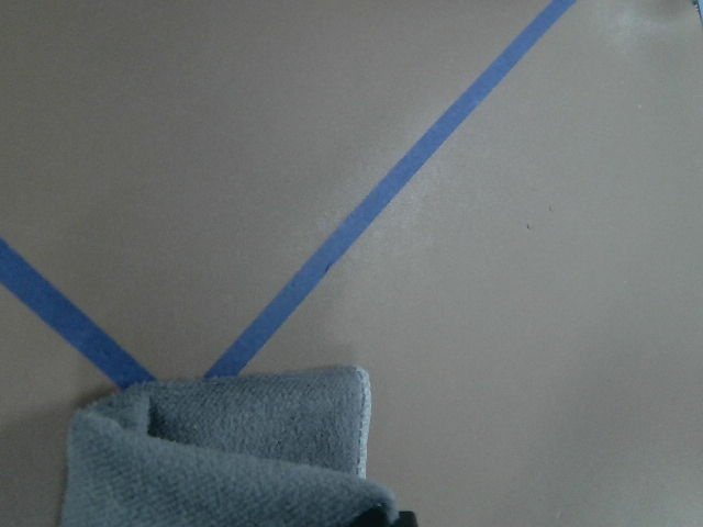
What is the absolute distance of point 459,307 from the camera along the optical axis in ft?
0.85

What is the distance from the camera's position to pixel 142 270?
0.618 ft

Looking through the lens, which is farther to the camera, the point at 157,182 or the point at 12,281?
the point at 157,182

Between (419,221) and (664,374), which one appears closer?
(419,221)

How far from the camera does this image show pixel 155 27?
0.19 m

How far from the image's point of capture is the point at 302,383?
211 millimetres

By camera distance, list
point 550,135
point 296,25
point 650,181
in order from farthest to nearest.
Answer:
point 650,181
point 550,135
point 296,25

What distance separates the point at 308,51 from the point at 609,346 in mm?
246

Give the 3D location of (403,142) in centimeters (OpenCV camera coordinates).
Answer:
(2.5, -5.9, 24.4)

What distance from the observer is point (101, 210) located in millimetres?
182

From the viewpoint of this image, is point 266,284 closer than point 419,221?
Yes

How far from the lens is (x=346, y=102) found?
0.755 ft

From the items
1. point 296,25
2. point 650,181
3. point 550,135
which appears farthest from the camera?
point 650,181

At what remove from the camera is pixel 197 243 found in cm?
19.8

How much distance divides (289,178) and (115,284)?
80 millimetres

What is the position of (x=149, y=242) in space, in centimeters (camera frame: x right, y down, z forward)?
(-7.5, -0.9, 19.0)

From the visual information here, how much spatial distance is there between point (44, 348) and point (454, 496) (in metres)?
0.20

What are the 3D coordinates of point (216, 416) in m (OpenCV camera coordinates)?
(-0.051, 0.057, 0.192)

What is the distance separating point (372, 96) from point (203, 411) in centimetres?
15.5

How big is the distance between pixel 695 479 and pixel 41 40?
0.46m

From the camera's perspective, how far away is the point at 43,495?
17.2 cm

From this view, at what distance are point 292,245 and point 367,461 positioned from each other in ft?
0.34

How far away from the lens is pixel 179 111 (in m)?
0.20
